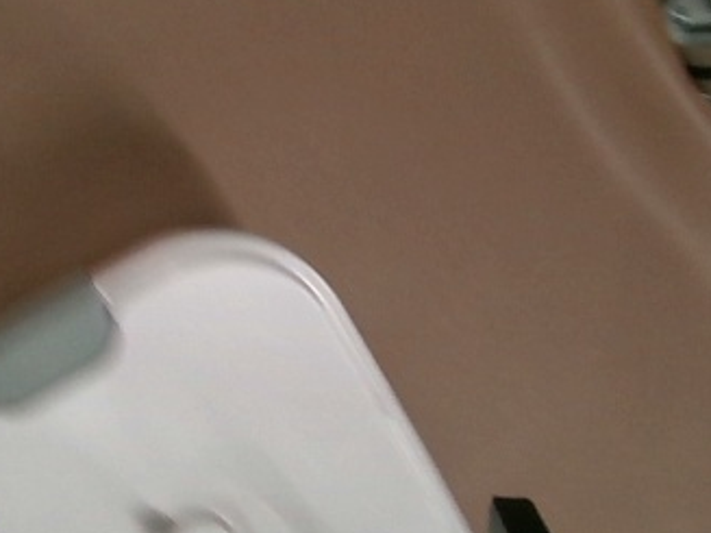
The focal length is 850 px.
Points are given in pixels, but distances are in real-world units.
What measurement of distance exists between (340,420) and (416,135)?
209 millimetres

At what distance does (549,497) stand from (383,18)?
14.03 inches

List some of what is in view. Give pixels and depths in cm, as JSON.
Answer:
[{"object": "lid", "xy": [220, 390], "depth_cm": 37.1}]

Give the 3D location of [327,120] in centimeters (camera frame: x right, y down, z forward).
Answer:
(-1.8, -8.9, 50.9)

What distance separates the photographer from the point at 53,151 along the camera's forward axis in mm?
469

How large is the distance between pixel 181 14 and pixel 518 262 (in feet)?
0.882

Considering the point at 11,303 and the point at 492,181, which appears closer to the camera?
the point at 11,303

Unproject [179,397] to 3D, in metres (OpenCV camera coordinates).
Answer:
(-0.077, 0.057, 0.367)

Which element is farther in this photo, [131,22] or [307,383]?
[131,22]

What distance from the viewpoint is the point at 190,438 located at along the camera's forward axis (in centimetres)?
37.3

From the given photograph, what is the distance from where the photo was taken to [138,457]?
14.52 inches

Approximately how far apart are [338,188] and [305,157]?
1.12 inches

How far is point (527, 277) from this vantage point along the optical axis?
1.880 ft

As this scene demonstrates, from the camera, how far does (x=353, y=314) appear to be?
54.5 centimetres

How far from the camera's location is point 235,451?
38.1 cm

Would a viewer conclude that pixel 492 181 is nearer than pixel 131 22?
No

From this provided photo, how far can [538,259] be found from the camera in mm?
572

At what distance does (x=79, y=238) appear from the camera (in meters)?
0.486
